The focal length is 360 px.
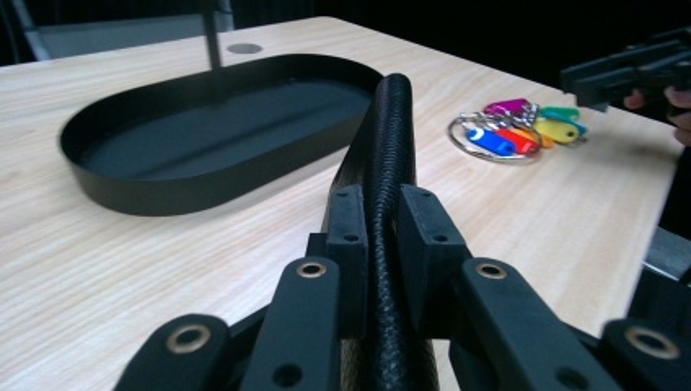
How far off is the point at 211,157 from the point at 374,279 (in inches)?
9.38

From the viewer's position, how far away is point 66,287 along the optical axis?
19.1 cm

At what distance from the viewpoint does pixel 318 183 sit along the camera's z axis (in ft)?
0.914

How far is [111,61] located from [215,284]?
0.389m

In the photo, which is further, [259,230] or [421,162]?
[421,162]

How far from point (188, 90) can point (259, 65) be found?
0.086 meters

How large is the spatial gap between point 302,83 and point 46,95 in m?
0.260

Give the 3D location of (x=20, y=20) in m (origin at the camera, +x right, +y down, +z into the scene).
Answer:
(-1.009, -0.544, 1.094)

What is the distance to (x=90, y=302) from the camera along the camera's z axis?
0.607 ft

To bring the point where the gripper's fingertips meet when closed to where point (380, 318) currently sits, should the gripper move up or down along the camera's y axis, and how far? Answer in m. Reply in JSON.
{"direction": "down", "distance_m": 0.022}

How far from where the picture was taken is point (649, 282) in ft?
0.816

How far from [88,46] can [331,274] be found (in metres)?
1.579

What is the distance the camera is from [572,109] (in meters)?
0.381

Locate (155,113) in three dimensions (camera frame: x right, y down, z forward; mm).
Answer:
(-178, -77, 329)

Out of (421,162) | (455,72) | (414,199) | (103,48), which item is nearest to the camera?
(414,199)

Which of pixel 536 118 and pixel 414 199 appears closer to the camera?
pixel 414 199

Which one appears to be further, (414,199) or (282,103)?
(282,103)

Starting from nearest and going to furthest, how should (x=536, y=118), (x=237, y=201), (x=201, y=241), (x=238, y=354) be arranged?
(x=238, y=354), (x=201, y=241), (x=237, y=201), (x=536, y=118)

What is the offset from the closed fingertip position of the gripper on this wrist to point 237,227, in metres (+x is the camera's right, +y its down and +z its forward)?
(-0.082, 0.013, 0.121)

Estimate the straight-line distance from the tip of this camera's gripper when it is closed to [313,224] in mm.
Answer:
134

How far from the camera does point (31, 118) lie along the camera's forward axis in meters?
0.319

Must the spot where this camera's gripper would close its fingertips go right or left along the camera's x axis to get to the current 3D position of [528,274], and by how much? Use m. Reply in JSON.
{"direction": "right", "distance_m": 0.106}

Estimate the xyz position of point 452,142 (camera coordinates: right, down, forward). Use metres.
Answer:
(0.103, -0.052, 0.344)

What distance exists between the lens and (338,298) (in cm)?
6.4

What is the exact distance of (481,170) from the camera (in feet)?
1.014

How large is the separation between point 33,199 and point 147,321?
141mm

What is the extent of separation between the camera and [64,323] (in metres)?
0.175
